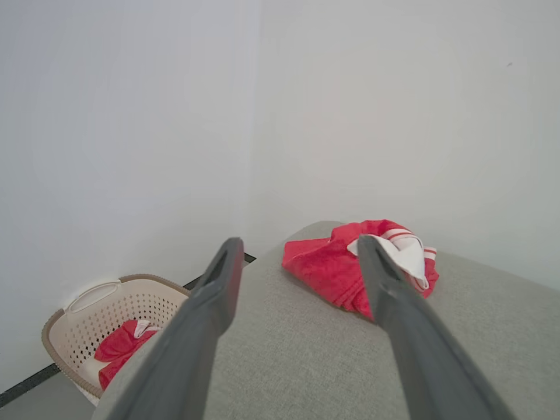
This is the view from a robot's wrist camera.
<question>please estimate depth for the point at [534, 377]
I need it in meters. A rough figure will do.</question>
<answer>Looks like 0.24 m.</answer>
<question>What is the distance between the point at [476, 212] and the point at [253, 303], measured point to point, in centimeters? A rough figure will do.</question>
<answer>Around 46 cm.</answer>
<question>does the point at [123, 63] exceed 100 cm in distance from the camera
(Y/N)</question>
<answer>N.</answer>
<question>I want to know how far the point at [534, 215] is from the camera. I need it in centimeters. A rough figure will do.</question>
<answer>It's about 47 cm away.</answer>
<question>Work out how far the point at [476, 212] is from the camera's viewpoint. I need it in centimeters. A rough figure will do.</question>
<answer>Roughly 52 cm.</answer>
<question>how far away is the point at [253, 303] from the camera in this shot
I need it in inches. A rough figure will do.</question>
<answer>About 13 in.</answer>
